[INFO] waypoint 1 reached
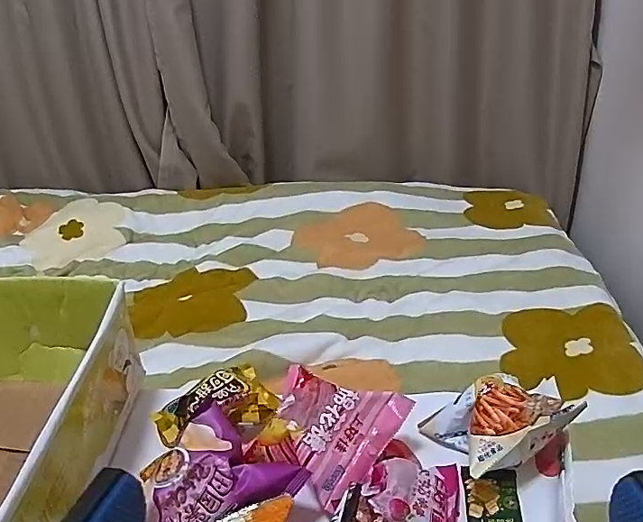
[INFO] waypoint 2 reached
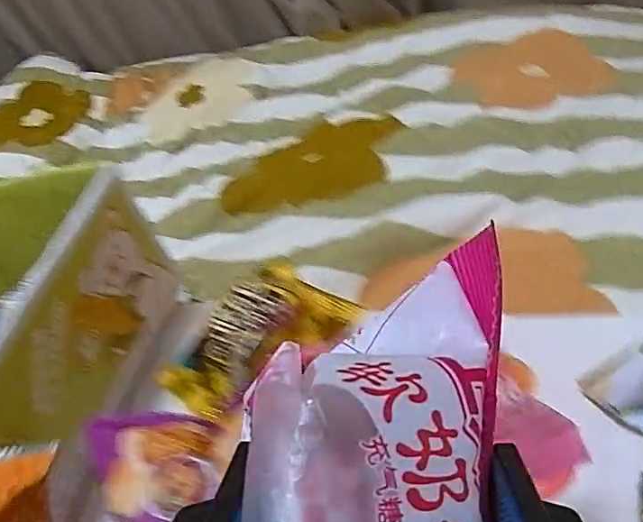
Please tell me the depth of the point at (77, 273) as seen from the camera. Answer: Around 0.32m.
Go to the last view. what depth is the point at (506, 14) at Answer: 1.01m from the camera.
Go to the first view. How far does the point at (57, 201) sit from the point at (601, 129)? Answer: It's about 1.54m.
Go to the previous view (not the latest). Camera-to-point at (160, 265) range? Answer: Its depth is about 1.16m.
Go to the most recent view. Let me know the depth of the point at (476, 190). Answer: The point at (476, 190) sits about 0.69m away.
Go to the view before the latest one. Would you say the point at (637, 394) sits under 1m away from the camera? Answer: yes
